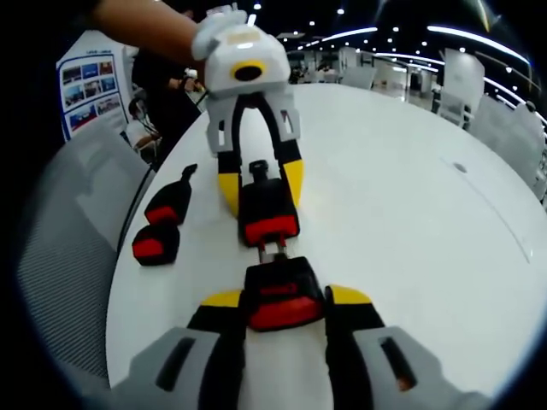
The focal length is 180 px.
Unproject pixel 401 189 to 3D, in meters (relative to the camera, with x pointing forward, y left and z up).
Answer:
(0.198, -0.161, 0.027)

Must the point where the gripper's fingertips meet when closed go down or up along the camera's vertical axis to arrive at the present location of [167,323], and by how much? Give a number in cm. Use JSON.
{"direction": "down", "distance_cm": 3.5}

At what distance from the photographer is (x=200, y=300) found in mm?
126

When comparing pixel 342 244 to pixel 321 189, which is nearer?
pixel 342 244

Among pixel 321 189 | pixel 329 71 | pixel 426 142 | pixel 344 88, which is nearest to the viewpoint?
pixel 321 189

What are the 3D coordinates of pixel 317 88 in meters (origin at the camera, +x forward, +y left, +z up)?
(1.003, -0.259, 0.821)

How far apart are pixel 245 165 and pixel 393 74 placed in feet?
21.28

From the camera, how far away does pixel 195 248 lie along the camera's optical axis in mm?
168

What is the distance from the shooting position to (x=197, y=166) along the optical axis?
11.78 inches

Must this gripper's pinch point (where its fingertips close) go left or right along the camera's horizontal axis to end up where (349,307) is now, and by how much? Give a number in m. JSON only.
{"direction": "right", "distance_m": 0.031}

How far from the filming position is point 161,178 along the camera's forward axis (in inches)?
11.73

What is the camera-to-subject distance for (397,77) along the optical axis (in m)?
3.56

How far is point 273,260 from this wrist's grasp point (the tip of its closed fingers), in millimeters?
30

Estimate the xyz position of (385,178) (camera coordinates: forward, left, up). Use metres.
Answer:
(0.219, -0.148, 0.044)

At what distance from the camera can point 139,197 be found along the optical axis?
10.17 inches

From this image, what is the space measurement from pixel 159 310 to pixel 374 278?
0.621 ft

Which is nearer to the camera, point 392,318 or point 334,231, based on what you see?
point 392,318

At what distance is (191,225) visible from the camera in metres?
0.19

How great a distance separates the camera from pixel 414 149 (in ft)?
0.93

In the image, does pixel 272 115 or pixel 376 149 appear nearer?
pixel 272 115

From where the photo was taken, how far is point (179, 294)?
0.13m

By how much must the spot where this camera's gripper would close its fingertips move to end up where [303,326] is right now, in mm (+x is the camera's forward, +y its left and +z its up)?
(-19, -13, -21)

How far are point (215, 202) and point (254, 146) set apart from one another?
0.17 m

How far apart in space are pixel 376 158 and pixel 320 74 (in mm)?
5870

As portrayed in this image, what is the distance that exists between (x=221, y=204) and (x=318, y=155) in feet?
0.55

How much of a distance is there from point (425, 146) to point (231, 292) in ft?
1.51

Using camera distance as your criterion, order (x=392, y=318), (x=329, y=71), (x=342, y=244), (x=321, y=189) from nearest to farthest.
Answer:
(x=392, y=318) → (x=342, y=244) → (x=321, y=189) → (x=329, y=71)
